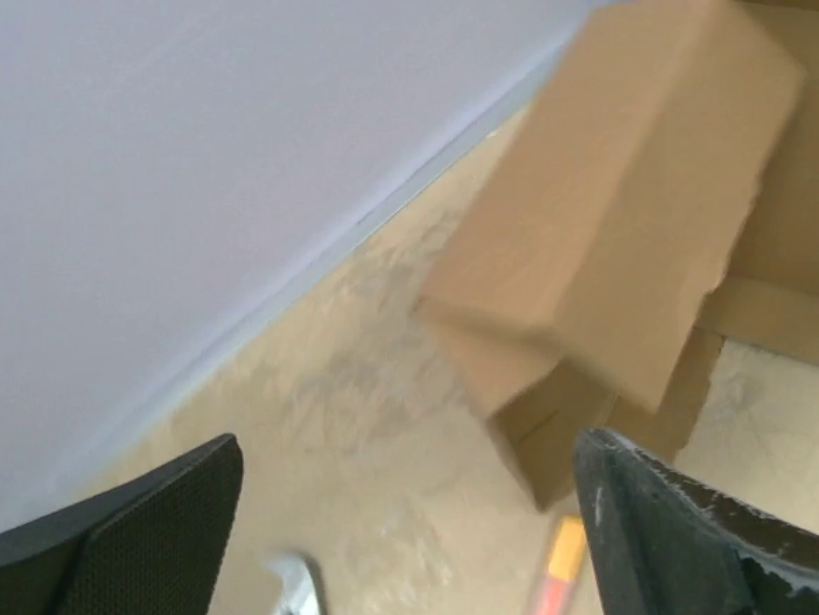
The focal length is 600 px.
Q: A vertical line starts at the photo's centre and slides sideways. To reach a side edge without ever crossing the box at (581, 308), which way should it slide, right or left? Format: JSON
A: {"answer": "left"}
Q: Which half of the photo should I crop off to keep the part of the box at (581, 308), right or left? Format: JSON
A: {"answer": "left"}
